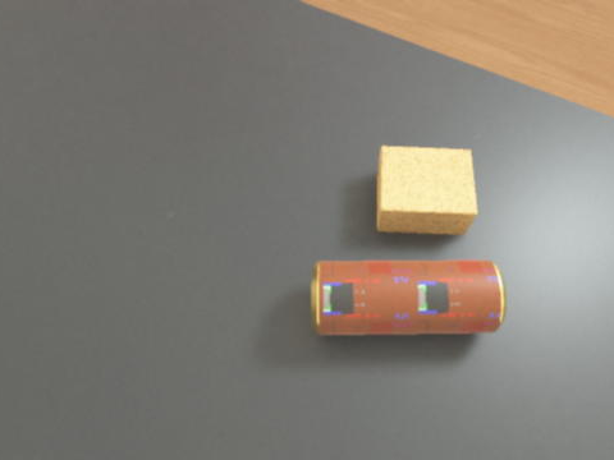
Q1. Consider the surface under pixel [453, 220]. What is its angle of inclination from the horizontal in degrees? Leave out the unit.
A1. 90

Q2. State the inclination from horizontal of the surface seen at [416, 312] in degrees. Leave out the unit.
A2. 41

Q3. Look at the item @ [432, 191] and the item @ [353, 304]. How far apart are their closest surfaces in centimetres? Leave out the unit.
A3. 3.6

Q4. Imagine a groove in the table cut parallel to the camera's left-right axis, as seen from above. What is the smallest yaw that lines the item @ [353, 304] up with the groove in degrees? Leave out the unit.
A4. 2

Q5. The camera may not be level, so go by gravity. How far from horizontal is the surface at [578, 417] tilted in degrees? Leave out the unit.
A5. 0

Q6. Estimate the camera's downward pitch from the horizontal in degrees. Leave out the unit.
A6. 64

